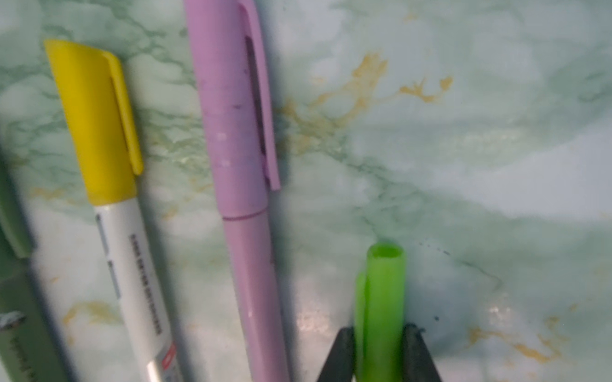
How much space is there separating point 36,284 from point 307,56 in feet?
0.38

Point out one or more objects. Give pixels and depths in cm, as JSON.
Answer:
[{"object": "lime cap", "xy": [379, 319], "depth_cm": 8.6}]

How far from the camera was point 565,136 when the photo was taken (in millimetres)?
67

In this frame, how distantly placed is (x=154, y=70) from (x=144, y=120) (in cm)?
1.4

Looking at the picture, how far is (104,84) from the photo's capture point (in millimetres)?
95

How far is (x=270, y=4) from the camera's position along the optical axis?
0.08m

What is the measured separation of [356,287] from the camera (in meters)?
0.09

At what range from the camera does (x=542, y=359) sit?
83 mm

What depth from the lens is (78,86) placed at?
9.2 cm

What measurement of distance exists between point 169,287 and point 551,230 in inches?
4.66

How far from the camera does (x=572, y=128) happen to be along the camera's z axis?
6.7 cm

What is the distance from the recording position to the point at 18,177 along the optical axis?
120mm

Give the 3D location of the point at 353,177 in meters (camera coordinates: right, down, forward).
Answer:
(0.014, -0.004, 0.087)

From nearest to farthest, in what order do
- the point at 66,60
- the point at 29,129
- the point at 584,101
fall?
the point at 584,101
the point at 66,60
the point at 29,129

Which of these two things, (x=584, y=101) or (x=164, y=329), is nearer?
(x=584, y=101)

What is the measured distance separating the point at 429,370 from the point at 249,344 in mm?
52

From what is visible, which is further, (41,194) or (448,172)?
(41,194)

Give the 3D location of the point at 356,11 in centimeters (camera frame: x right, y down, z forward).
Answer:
(1.3, -4.4, 7.6)
